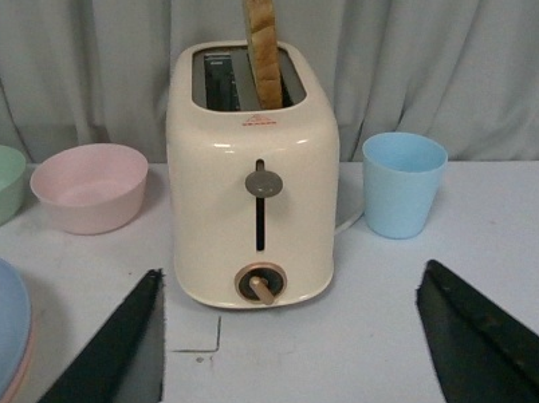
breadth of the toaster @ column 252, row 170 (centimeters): 12.0
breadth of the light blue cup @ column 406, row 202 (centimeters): 6.5
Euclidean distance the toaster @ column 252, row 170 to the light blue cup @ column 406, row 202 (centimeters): 19.2
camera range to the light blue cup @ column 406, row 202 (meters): 0.478
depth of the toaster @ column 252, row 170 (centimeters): 35.6
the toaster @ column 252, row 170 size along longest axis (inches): 7.4
